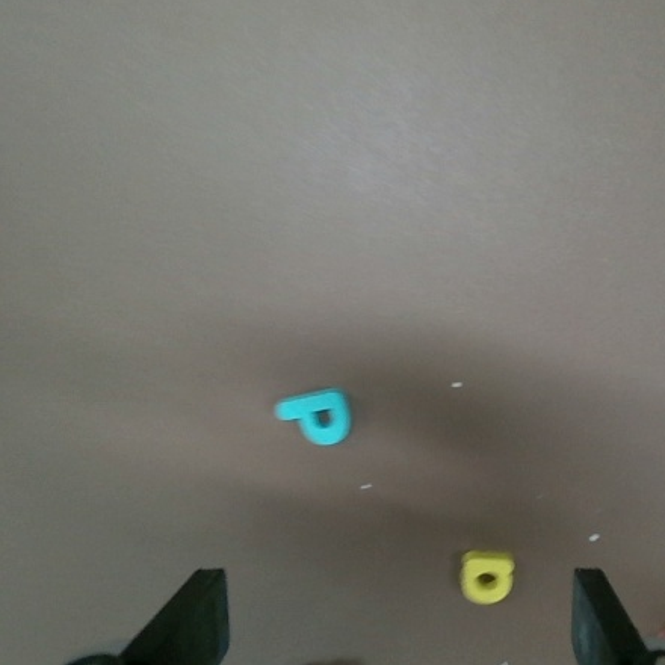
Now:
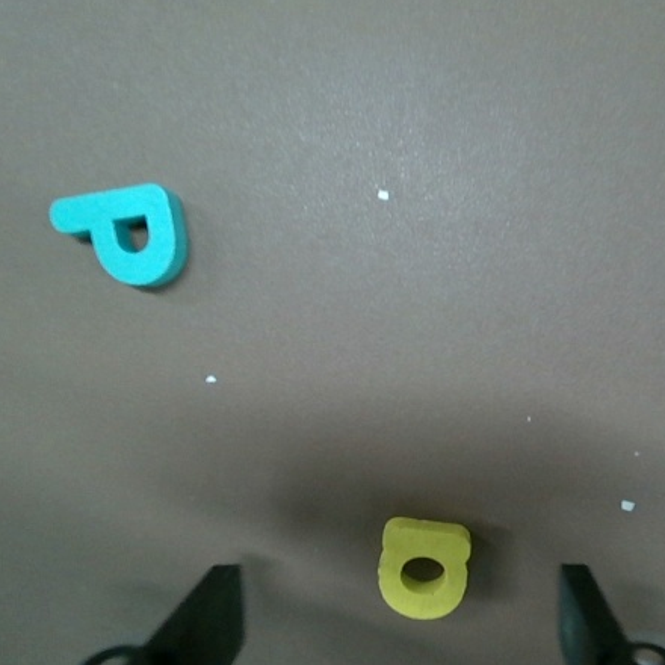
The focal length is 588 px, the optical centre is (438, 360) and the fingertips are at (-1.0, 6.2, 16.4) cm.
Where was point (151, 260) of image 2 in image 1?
[332, 432]
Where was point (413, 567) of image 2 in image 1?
[481, 578]
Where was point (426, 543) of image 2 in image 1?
[489, 565]
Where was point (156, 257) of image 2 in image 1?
[335, 431]
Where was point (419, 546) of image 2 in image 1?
[485, 567]
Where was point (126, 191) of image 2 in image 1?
[319, 396]
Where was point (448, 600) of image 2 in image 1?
[501, 593]
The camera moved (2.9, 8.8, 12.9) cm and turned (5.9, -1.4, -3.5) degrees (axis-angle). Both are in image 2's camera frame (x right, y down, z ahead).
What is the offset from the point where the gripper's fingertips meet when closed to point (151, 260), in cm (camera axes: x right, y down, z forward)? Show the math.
Match in image 1: (332, 432)
Lens distortion: small
Corrected for the turn = (332, 432) rotated by (-5.9, 1.4, 3.5) degrees = (339, 488)
Disparity in y = 488 - 260 = 228 px
Pixels from centre = 488 - 360 = 128 px
Depth = (focal length × move down - pixels from centre × move ahead) / disparity = (588 × 8.8 - 128 × 12.9) / 228 = (5174.4 - 1651.2) / 228 = 3523.2 / 228 = 15.5 cm
Right of the camera = (x - centre x) × depth / focal length = (151 - 438) × 15.5 / 588 = -7.6 cm
Down from the camera = (y - centre y) × depth / focal length = (260 - 360) × 15.5 / 588 = -2.6 cm
Offset = (right, down, depth) - fingertips = (-7.6, -2.6, 15.5) - (-1.0, 6.2, 16.4) = (-6.6, -8.8, -0.9) cm
Would closing now pinch that exact spot? no
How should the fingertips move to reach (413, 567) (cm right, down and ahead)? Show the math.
Match in image 1: (481, 578)
Lens distortion: small
Corrected for the turn = (481, 578) rotated by (-5.9, 1.4, 3.5) degrees = (482, 653)
Disparity in y = 653 - 567 = 86 px
Pixels from centre = 653 - 360 = 293 px
Depth = (focal length × move down - pixels from centre × move ahead) / disparity = (588 × 8.8 - 293 × 12.9) / 86 = (5174.4 - 3779.7) / 86 = 1394.7 / 86 = 16.2 cm
Right of the camera = (x - centre x) × depth / focal length = (413 - 438) × 16.2 / 588 = -0.7 cm
Down from the camera = (y - centre y) × depth / focal length = (567 - 360) × 16.2 / 588 = 5.7 cm
Offset = (right, down, depth) - fingertips = (-0.7, 5.7, 16.2) - (-1.0, 6.2, 16.4) = (0.3, -0.5, -0.2) cm
Would closing now pinch that exact spot? yes
